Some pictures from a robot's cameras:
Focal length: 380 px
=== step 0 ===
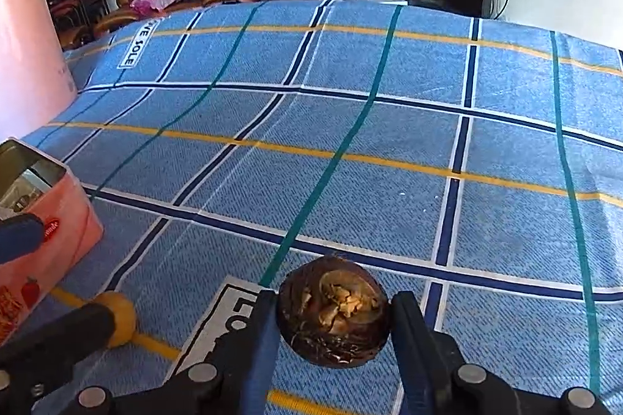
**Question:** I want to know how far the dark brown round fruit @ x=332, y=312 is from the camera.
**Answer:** 4.0 inches

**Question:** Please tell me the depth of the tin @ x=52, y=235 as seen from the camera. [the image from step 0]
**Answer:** 6.5 inches

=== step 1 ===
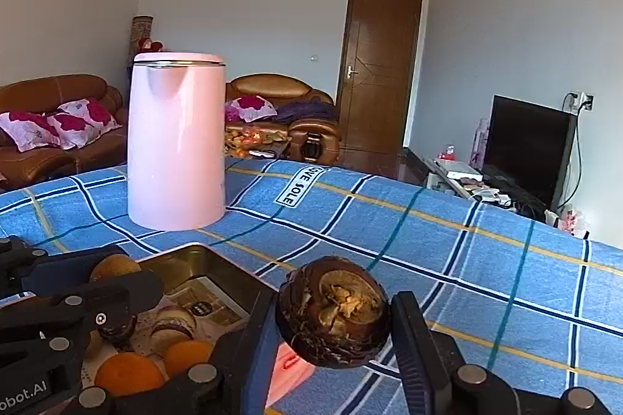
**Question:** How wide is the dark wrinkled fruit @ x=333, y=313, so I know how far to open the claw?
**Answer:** 1.3 inches

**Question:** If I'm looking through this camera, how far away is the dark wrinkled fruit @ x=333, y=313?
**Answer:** 4.0 inches

